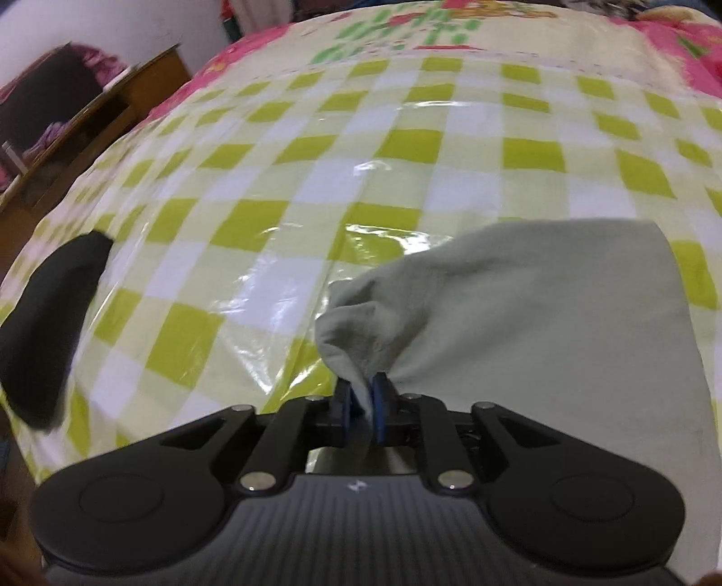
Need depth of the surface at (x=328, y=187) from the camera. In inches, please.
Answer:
10.4 in
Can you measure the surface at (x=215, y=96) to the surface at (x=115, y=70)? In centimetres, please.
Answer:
141.5 cm
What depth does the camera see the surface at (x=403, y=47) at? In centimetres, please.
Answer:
43.8 cm
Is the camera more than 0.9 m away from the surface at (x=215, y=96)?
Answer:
no
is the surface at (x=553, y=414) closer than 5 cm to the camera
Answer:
no
